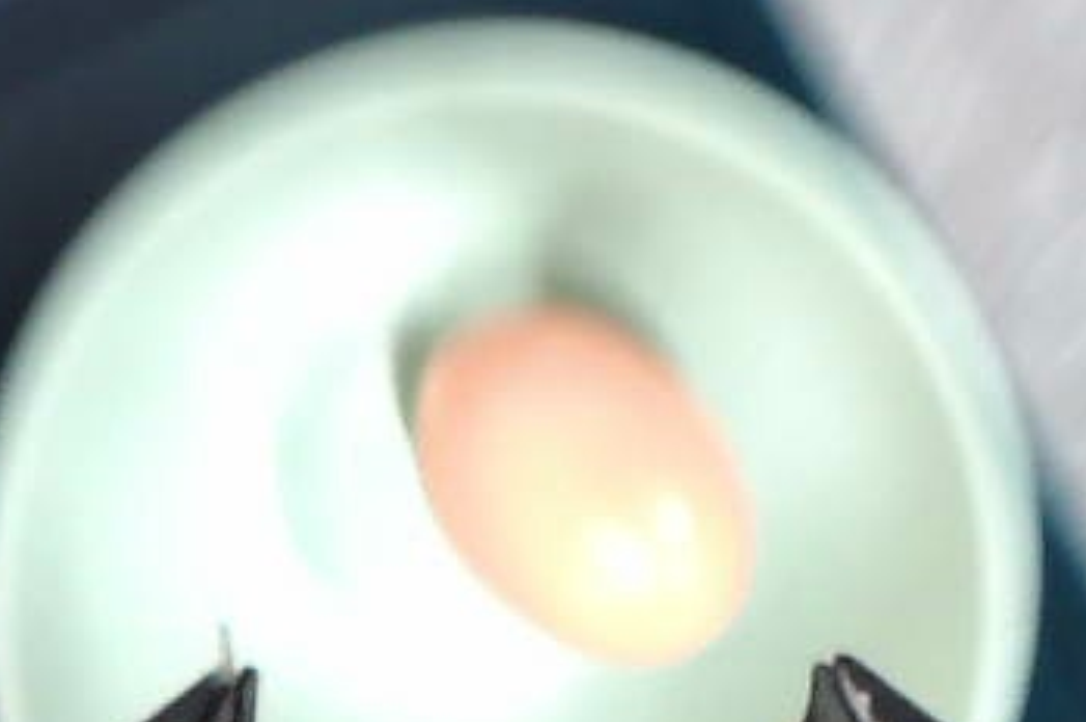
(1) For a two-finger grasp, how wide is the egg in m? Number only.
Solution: 0.067
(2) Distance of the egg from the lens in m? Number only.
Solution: 0.242
